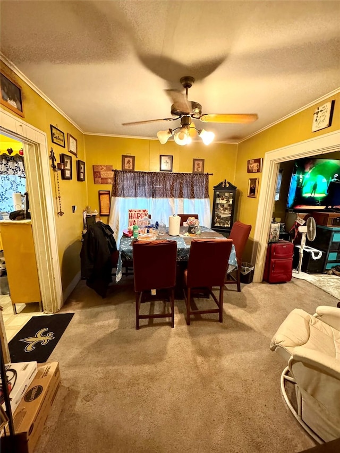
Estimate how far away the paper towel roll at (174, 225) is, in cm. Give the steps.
Opposite edges: (174, 214), (173, 236)
Real span ≈ 30.5 cm
Apparent span = √((174 - 173)² + (236 - 214)²) = 22 px
Focal length ≈ 180 px
Distance = focal length · real span / apparent span = 180 · 30.5 / 22 = 249.5 cm
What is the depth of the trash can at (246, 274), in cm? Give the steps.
Opposite edges: (247, 262), (246, 284)
Real span ≈ 35.0 cm
Apparent span = √((247 - 246)² + (284 - 262)²) = 22 px
Distance = focal length · real span / apparent span = 180 · 35.0 / 22 = 286.4 cm
